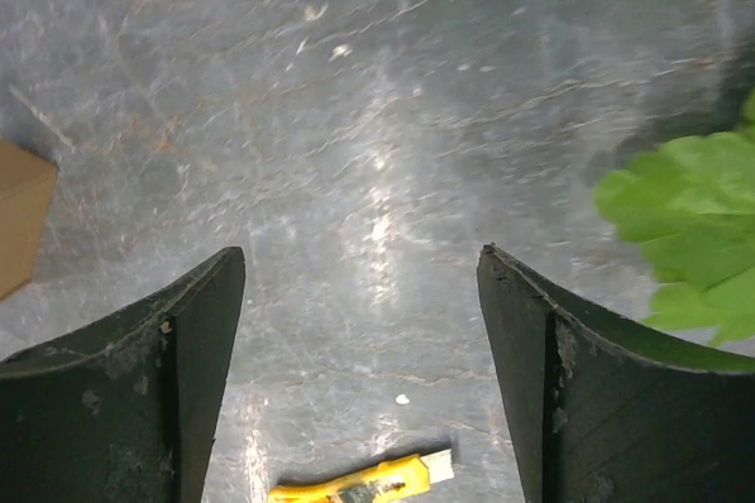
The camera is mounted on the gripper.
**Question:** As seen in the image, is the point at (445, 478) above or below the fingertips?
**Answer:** In the image, the point at (445, 478) is below the fingertips.

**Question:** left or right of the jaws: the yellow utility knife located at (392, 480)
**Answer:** Confirmed: right.

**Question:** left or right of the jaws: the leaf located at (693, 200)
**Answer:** Confirmed: right.

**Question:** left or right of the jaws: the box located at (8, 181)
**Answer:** Confirmed: left.

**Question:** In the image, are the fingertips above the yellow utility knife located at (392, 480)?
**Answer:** Yes.

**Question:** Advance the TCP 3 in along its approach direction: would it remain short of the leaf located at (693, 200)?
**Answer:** No.

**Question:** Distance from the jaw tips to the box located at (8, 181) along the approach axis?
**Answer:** Estimated 134 mm.

